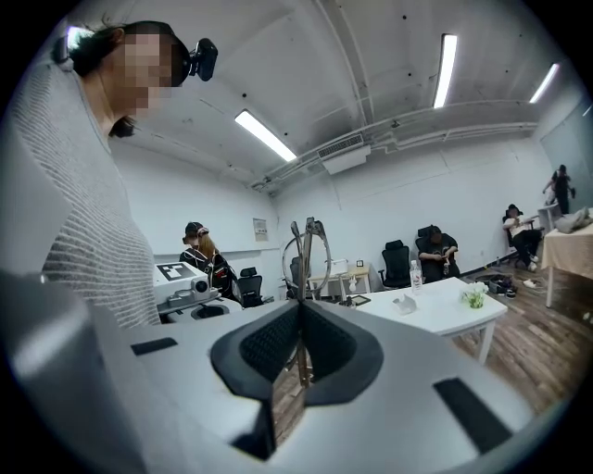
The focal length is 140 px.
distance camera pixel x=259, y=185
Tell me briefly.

From the lens, pixel x=259, y=185 is about 3215 mm away.

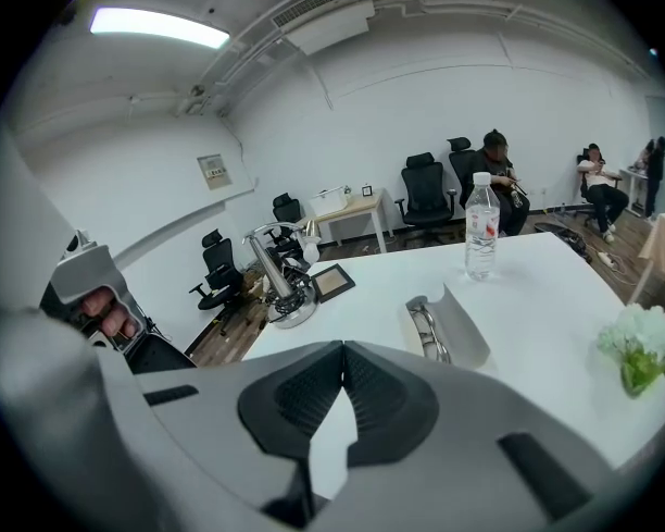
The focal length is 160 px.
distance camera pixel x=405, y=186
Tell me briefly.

From the lens, pixel x=405, y=186 is about 1916 mm away.

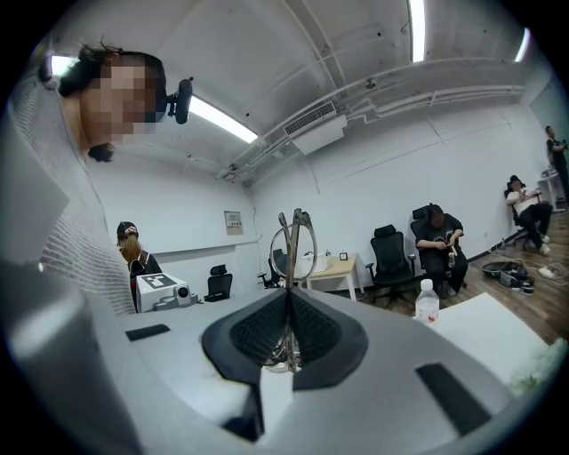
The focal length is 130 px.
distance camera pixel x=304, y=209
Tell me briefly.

From the lens, pixel x=304, y=209 is about 2682 mm away.

